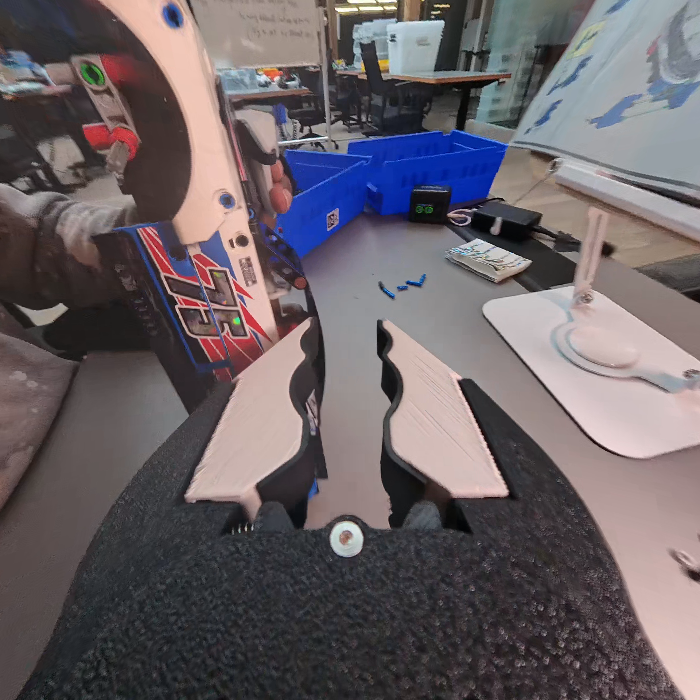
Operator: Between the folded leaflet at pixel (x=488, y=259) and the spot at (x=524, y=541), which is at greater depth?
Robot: It's the folded leaflet at pixel (x=488, y=259).
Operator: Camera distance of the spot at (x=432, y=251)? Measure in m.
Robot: The spot at (x=432, y=251) sits about 0.504 m away.
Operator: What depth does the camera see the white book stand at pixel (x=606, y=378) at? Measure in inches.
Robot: Roughly 11.5 in.
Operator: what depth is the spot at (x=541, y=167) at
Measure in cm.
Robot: I'd estimate 30.2 cm.
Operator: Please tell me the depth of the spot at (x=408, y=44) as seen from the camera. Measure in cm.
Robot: Somewhere near 336.9 cm.
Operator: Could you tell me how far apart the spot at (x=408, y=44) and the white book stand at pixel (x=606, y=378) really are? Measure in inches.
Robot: About 185.2 in, straight-line.
